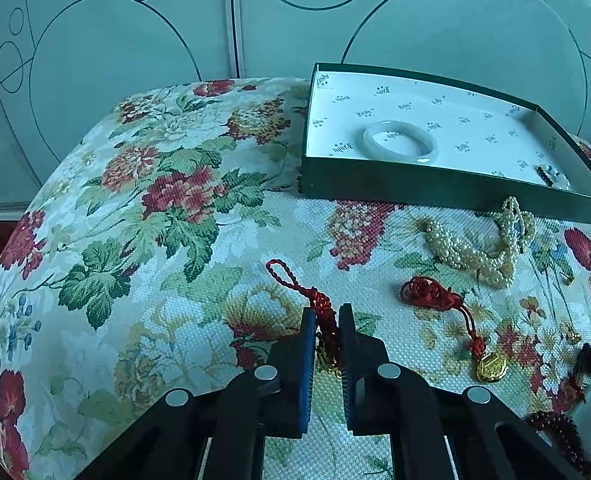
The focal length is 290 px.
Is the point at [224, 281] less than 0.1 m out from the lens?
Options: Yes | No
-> No
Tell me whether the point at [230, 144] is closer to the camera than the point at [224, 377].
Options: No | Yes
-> No
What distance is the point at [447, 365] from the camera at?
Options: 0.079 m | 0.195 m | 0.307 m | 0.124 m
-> 0.124 m
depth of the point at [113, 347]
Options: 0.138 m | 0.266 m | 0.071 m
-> 0.138 m
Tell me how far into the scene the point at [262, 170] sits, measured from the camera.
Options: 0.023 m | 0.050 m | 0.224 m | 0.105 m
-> 0.224 m
